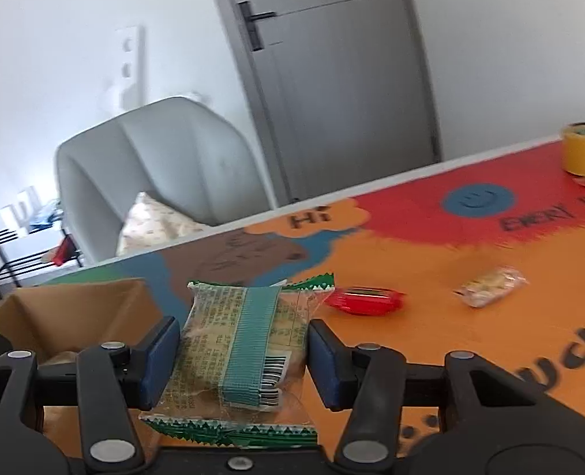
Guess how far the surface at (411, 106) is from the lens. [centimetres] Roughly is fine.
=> 200 centimetres
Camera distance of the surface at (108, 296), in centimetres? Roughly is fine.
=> 32 centimetres
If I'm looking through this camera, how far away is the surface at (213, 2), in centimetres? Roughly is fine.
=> 168 centimetres
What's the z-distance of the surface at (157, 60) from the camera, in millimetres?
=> 1761 millimetres
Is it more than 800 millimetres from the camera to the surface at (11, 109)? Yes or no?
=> Yes
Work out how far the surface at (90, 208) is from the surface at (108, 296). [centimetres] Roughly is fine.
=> 60 centimetres
